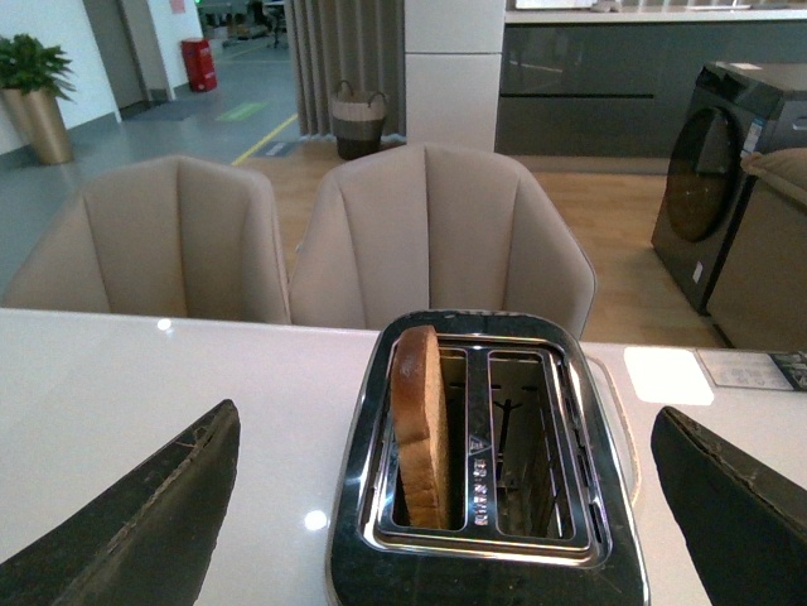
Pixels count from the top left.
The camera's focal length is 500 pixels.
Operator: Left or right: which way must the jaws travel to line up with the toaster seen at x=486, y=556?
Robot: right
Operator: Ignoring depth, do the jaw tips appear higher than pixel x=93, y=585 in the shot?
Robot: yes
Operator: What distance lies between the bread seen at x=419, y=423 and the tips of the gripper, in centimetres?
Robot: 15.7 cm
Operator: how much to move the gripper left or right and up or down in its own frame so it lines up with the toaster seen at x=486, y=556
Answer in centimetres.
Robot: 3.0 cm right and 14.3 cm down
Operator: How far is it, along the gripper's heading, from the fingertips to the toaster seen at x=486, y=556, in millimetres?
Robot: 66 mm
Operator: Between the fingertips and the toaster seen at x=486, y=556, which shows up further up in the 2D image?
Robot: the fingertips
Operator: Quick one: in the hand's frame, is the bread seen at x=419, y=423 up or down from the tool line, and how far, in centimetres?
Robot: 10.7 cm down
